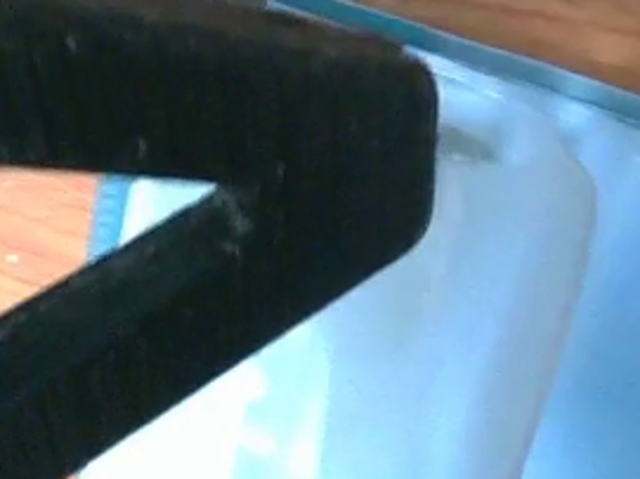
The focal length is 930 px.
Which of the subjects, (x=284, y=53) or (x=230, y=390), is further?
(x=230, y=390)

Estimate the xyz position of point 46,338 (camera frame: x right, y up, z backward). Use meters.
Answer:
(-0.019, -0.007, -0.063)

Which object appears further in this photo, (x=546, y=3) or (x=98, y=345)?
(x=546, y=3)

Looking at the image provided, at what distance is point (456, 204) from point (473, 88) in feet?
0.05

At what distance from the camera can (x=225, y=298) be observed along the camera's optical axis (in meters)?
0.06

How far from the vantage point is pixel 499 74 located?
0.12 metres

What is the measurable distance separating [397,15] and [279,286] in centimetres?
7.8

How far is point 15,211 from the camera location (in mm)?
203

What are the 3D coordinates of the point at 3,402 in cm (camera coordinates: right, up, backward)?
(-2.1, -1.1, -6.0)

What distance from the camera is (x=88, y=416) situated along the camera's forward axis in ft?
0.21

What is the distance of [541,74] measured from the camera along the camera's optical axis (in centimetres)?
11.8

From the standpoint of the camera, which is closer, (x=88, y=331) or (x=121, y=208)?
(x=88, y=331)

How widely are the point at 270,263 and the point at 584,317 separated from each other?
0.06 metres

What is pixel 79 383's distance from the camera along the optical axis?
0.06 m

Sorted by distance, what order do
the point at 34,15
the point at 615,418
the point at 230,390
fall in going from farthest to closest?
1. the point at 230,390
2. the point at 615,418
3. the point at 34,15

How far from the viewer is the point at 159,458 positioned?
0.17m

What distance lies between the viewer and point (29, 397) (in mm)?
60

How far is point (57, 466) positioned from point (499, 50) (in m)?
0.08

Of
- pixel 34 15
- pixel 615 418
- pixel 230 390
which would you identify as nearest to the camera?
pixel 34 15

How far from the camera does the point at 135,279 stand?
64mm

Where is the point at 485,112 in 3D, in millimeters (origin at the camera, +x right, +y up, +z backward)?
(21, 16, -118)

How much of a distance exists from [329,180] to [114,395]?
2.1 cm

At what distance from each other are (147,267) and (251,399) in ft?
0.30
